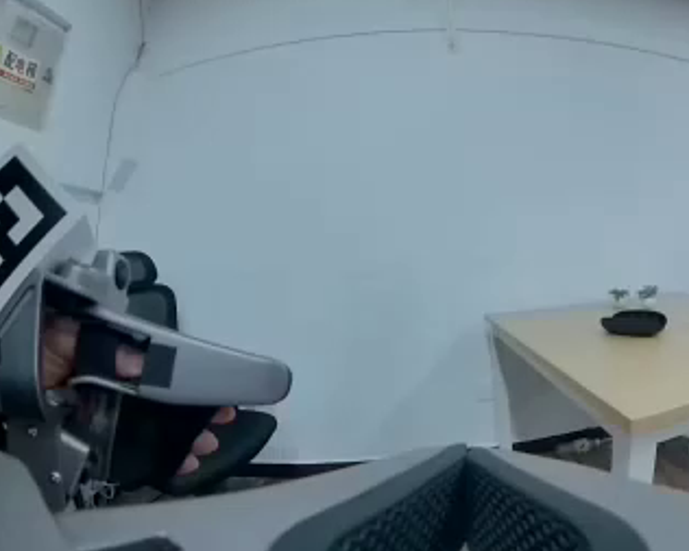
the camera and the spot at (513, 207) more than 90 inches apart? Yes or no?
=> no
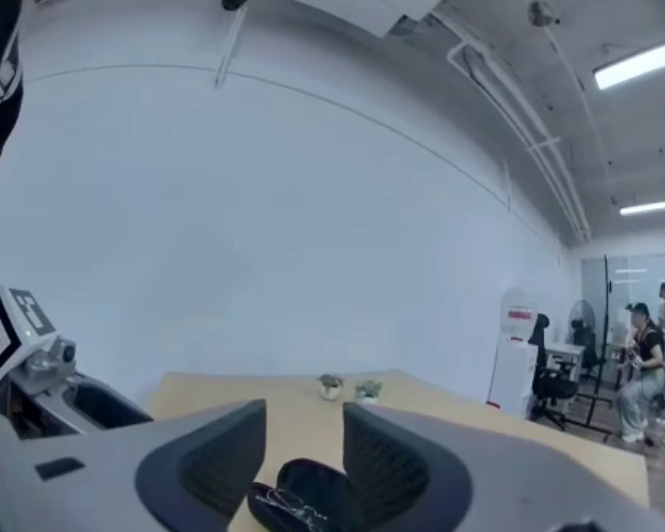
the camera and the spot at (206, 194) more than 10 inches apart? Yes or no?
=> yes
